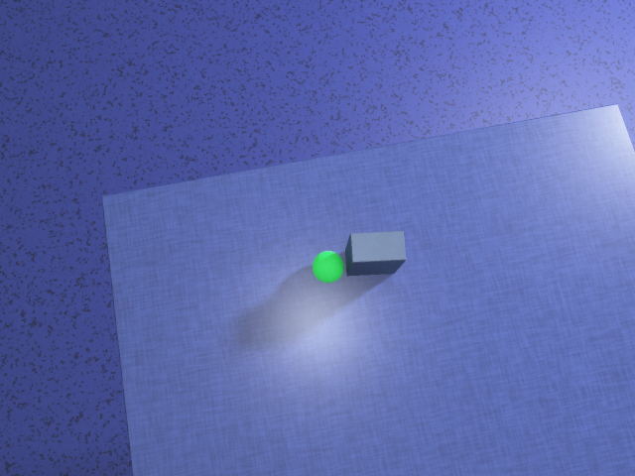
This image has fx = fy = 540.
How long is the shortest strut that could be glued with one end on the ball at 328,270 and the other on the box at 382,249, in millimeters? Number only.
5
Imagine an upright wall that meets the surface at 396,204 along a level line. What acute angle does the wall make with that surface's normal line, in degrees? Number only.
0
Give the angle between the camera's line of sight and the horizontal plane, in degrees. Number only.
76
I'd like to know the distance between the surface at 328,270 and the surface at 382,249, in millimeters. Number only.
85
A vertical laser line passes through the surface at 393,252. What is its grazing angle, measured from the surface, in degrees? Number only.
90
